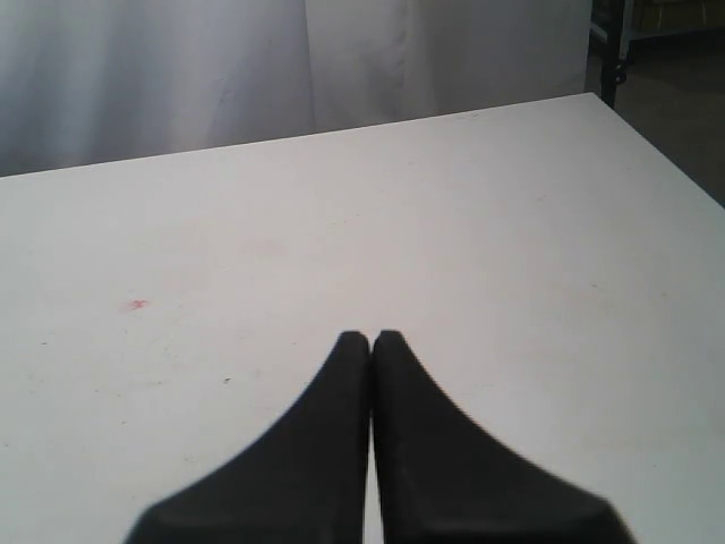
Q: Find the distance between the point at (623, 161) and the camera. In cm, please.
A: 53.4 centimeters
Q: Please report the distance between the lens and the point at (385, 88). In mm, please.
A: 790 millimeters
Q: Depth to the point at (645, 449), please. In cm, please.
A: 29.3 centimeters
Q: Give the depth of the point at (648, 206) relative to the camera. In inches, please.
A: 18.5 inches
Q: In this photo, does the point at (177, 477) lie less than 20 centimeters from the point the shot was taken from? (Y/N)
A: N
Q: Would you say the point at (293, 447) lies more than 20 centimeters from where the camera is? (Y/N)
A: N
